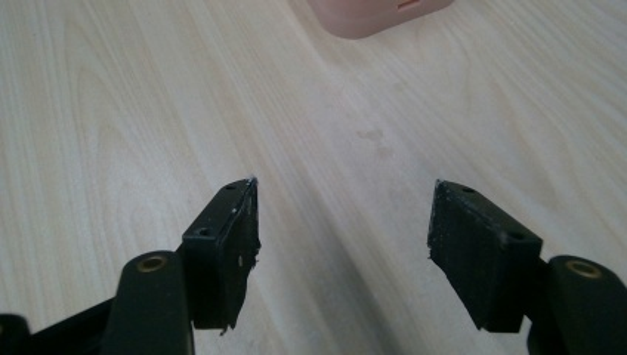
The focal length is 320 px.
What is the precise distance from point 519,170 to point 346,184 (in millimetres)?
80

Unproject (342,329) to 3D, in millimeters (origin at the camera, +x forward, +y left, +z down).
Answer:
(129, -12, 61)

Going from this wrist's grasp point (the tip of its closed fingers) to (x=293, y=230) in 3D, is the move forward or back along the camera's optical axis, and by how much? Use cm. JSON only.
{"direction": "forward", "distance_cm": 3.2}

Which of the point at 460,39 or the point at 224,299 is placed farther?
the point at 460,39

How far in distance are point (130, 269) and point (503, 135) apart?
0.527 ft

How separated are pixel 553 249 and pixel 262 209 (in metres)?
0.127

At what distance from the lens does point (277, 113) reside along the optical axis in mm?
165

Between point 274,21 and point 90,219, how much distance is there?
0.142m

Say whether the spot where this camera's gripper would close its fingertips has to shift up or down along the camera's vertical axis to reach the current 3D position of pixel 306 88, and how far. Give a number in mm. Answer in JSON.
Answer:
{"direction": "up", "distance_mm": 53}

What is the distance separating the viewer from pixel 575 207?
0.140m

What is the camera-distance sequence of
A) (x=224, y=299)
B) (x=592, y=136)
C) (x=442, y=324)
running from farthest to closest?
(x=592, y=136) → (x=442, y=324) → (x=224, y=299)

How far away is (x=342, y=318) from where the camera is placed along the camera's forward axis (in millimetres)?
131

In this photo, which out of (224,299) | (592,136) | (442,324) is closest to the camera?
(224,299)

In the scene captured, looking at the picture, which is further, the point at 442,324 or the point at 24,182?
the point at 24,182

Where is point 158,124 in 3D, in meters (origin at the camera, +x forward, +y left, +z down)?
(0.167, 0.080, -0.027)

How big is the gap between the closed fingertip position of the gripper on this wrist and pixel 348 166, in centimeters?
4.2

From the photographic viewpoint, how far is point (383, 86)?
0.166m

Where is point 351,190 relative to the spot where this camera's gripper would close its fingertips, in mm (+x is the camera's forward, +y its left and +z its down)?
(36, -9, -1)

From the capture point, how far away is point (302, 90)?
168 mm

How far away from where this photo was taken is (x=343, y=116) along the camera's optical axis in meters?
0.162

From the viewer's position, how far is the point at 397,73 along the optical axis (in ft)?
0.551

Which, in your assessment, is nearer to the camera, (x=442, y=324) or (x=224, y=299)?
(x=224, y=299)

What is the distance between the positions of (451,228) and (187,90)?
149 millimetres

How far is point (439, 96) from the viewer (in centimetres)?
16.2

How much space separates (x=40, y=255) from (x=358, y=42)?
7.47 inches

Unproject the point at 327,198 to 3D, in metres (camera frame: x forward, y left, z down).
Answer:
(0.148, -0.007, 0.010)

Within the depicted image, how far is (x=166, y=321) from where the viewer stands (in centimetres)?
5.1
